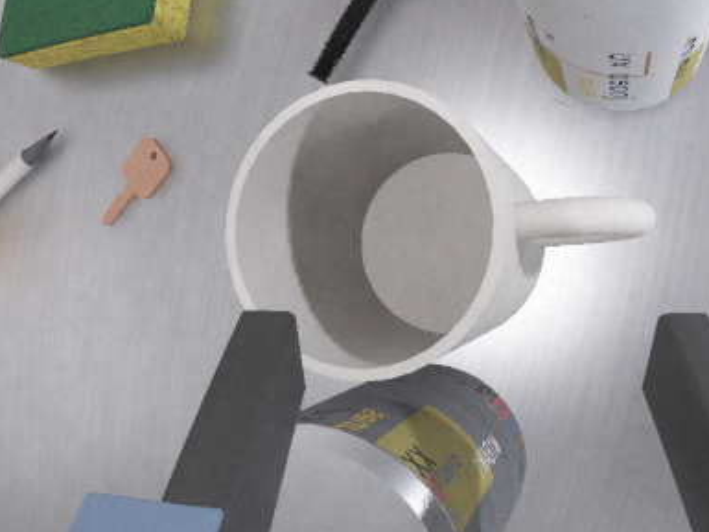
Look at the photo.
[request] Depth of the mug located at [395, 229] from the viewer?
Options: 24.7 centimeters | 7.3 centimeters | 13.4 centimeters
[reply] 24.7 centimeters
[request] Depth of the can located at [385, 527] from the viewer?
Options: 13.6 centimeters | 8.2 centimeters | 22.6 centimeters | 4.9 centimeters
[reply] 13.6 centimeters
[request] Depth of the bolt located at [361, 4] from the viewer?
Options: 24.4 centimeters | 42.6 centimeters | 14.0 centimeters
[reply] 24.4 centimeters
[request] Depth of the key located at [140, 175] from the viewer?
Options: 29.6 centimeters | 13.5 centimeters
[reply] 29.6 centimeters
[request] Depth of pixel [137, 254] from the viewer?
Options: 6.6 centimeters | 10.9 centimeters | 18.1 centimeters | 30.0 centimeters
[reply] 30.0 centimeters
[request] Depth of pixel [146, 424] from the viewer?
Options: 92.3 centimeters | 29.9 centimeters | 52.6 centimeters
[reply] 29.9 centimeters
